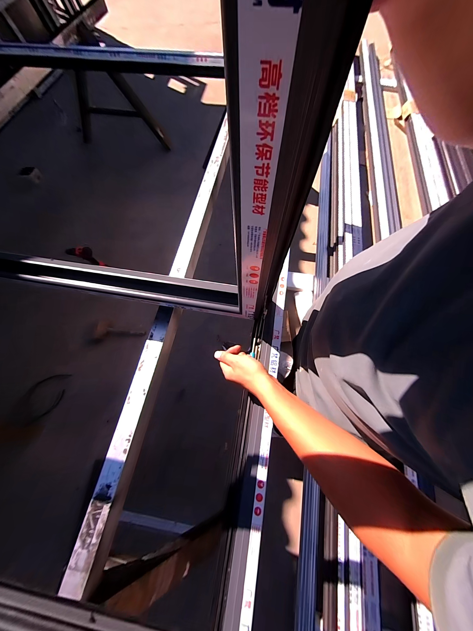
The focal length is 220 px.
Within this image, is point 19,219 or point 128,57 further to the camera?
point 19,219

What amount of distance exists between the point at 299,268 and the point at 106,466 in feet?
5.171

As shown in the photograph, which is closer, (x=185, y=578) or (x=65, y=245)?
(x=185, y=578)

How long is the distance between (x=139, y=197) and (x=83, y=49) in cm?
101.8

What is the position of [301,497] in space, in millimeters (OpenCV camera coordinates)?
(352, 989, 1189)

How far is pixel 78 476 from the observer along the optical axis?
3.865ft

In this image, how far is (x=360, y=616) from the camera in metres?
0.823

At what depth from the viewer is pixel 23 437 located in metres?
1.159

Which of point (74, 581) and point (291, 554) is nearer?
point (74, 581)

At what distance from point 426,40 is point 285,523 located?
1.579 m

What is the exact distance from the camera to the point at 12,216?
176.4 centimetres

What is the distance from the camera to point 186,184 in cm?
223.4

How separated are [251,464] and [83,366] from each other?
4.688 feet

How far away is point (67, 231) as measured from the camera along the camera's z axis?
1940 mm

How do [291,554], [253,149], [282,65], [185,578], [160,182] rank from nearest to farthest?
[282,65], [253,149], [185,578], [291,554], [160,182]

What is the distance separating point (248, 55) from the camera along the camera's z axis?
99 mm

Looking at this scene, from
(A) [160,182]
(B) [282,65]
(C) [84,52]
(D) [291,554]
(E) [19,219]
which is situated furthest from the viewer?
(A) [160,182]

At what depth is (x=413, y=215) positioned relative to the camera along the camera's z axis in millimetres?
1894

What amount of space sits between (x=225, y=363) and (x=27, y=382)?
1.449 metres

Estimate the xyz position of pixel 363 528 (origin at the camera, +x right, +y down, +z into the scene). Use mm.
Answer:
(145, 243, 250)

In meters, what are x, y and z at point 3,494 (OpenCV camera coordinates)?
(-1.064, 0.818, 1.000)

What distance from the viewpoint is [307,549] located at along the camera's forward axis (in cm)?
109.1

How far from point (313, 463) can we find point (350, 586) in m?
1.095
